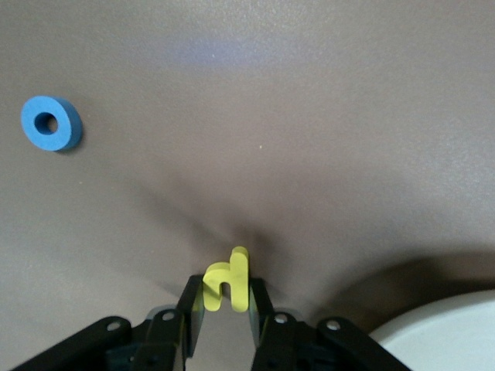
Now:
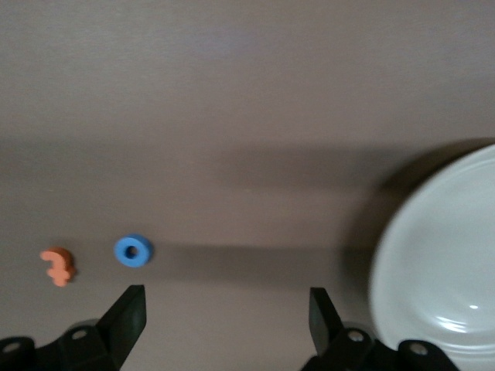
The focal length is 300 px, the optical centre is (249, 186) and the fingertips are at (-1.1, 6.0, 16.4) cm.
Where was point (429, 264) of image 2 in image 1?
out of view
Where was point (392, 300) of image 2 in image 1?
out of view
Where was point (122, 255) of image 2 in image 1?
[32, 122]
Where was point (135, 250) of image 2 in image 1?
[54, 125]
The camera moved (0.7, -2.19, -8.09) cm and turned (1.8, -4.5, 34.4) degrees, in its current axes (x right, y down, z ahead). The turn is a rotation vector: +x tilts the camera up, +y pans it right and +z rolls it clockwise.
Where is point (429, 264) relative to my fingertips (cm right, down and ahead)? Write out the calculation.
In image 1: out of view, so can't triangulate
Depth ≈ 22.4 cm
Right of the camera ≈ 13.6 cm
Down from the camera ≈ 5.9 cm
Offset = (right, down, depth) - fingertips = (13.6, 5.9, 22.4) - (-1.1, 6.0, 16.4) = (14.7, -0.1, 6.0) cm
Would the fingertips close on that exact spot? no
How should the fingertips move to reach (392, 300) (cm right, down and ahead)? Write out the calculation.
In image 1: out of view, so can't triangulate
Depth ≈ 22.7 cm
Right of the camera = (x - centre x) · depth / focal length = (392 - 249) · 22.7 / 300 = 10.8 cm
Down from the camera = (y - centre y) · depth / focal length = (300 - 186) · 22.7 / 300 = 8.6 cm
Offset = (right, down, depth) - fingertips = (10.8, 8.6, 22.7) - (-1.1, 6.0, 16.4) = (11.9, 2.6, 6.3) cm
Would the fingertips close on that exact spot? no
